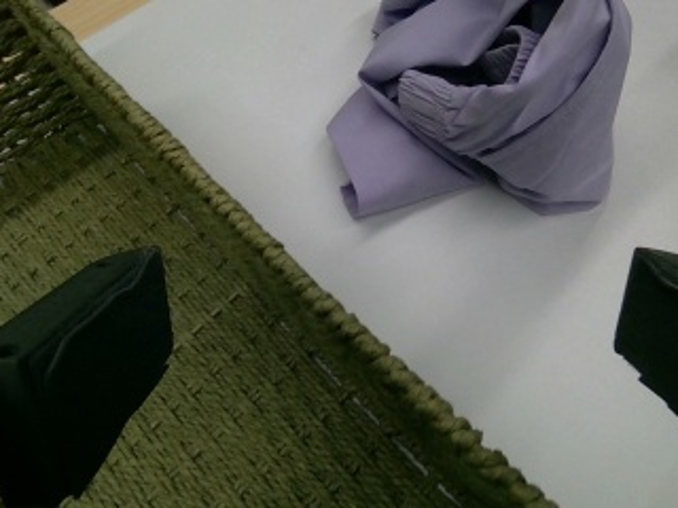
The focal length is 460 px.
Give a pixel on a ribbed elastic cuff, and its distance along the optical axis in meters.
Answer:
(437, 98), 0.227 meters

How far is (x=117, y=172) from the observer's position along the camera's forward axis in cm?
29.9

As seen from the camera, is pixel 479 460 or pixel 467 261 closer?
pixel 479 460

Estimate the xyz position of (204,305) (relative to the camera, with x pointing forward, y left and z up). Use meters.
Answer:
(0.252, 0.072, -0.028)

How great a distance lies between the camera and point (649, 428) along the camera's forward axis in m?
0.203

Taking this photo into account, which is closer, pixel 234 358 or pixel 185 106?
pixel 234 358

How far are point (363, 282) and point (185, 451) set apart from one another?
0.392 feet

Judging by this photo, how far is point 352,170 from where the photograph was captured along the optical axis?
0.837 feet

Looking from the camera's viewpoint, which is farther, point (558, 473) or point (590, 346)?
point (590, 346)

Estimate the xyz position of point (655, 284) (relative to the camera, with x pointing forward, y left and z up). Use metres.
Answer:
(0.078, -0.056, -0.005)

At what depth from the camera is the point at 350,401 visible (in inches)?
8.74

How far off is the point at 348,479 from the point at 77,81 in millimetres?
227

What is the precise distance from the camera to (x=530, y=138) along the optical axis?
0.201 m

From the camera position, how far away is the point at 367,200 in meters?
0.252

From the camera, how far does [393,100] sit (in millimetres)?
264

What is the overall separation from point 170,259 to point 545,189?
0.683 ft

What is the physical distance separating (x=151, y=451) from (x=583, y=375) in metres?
0.209

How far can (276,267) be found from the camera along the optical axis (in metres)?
0.130
